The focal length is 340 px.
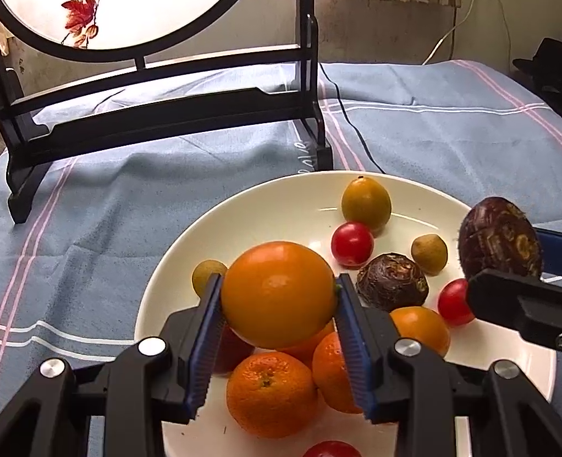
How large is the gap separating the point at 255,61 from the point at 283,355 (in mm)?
273

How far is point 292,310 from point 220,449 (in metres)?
0.107

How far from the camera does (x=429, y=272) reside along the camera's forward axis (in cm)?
22.5

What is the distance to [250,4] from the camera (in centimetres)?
82.7

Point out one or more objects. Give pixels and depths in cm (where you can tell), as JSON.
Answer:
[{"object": "white plate", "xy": [284, 207], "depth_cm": 26.1}, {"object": "black cable", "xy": [356, 130]}, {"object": "dark brown fruit", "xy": [392, 281], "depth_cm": 19.9}]

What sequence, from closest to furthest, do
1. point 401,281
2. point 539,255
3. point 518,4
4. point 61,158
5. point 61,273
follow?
point 539,255, point 401,281, point 61,273, point 61,158, point 518,4

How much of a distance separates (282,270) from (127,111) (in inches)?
11.93

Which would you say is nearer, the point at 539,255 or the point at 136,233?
the point at 539,255

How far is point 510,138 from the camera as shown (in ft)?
1.223

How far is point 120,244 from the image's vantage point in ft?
0.872

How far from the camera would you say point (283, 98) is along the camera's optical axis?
1.126 ft

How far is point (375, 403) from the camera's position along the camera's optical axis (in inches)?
2.65

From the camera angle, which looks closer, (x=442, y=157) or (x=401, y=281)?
(x=401, y=281)

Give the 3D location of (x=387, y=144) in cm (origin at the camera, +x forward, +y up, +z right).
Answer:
(36.6, 9.4, 12.3)

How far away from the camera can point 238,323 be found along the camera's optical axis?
10.2 cm

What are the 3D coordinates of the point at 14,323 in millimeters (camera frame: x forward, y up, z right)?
(201, -82, -211)

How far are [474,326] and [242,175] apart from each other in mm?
249

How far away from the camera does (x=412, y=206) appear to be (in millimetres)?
258
